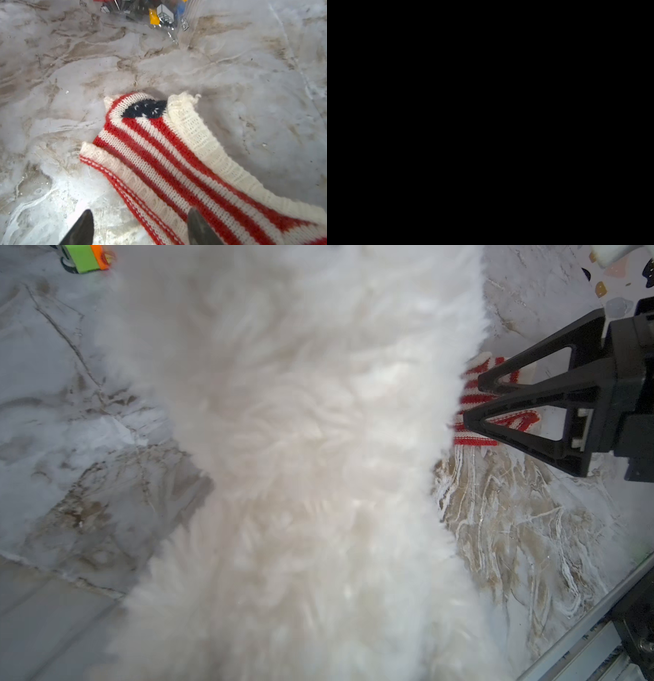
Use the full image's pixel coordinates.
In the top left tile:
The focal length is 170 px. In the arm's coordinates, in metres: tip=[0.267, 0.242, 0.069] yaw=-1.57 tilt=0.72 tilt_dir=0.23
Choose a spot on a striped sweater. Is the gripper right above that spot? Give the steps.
Striped sweater: at (177, 154)
Where the gripper would land: (148, 203)
Offset right in the image: about 0.023 m
Offset up in the image: about 0.033 m
Image right, in the arm's axes = (cos(yaw), sin(yaw)) = (cos(-1.57), sin(-1.57)) = (0.001, -1.000)
Image up, in the arm's axes = (-sin(yaw), cos(yaw)) = (1.000, 0.001)
Move = offset right * image right + offset up * image up = 0.023 * (0.001, -1.000) + 0.033 * (1.000, 0.001) = (0.033, -0.023) m
Goal = tip + move = (0.267, 0.242) + (0.033, -0.023) = (0.300, 0.219) m
Distance to move = sqrt(0.033^2 + (-0.023)^2) = 0.040 m
Lined up (within 0.02 m)? 0.040 >= 0.02, so no
